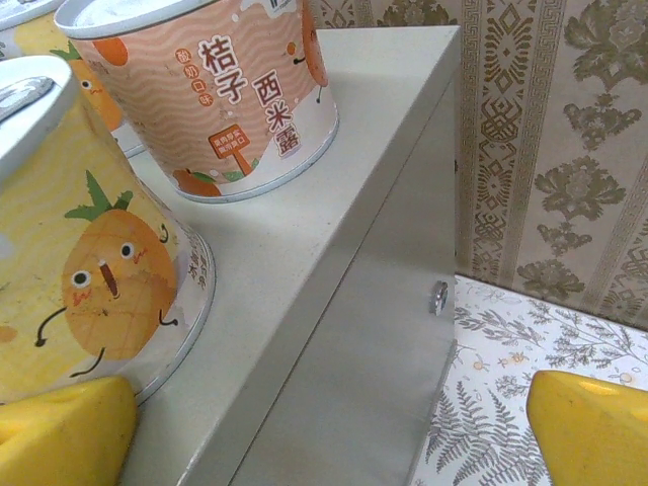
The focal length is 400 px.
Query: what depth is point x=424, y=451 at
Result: Looks like 39 centimetres.
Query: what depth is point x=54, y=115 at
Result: Looks like 7 centimetres.
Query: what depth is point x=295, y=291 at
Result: Looks like 11 centimetres.
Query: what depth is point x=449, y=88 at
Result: Looks like 19 centimetres.
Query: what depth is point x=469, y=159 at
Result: Looks like 38 centimetres.
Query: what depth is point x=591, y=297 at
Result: Looks like 43 centimetres.
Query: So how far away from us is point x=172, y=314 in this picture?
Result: It's 10 centimetres away.
